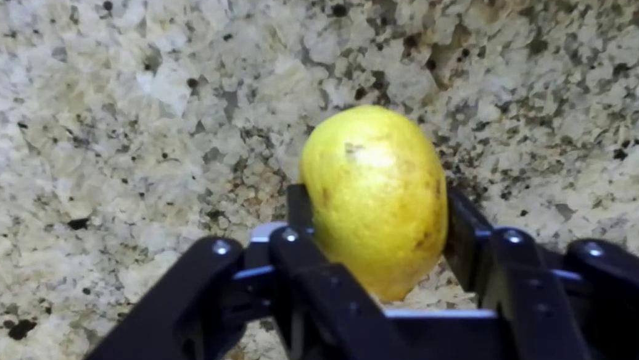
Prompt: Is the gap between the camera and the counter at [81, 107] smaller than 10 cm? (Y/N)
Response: N

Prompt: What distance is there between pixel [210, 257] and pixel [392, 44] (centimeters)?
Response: Straight-line distance, pixel [210, 257] to pixel [392, 44]: 14.8 cm.

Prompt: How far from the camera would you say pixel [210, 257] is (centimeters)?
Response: Along the camera's viewing axis, pixel [210, 257] is 11.2 cm out.

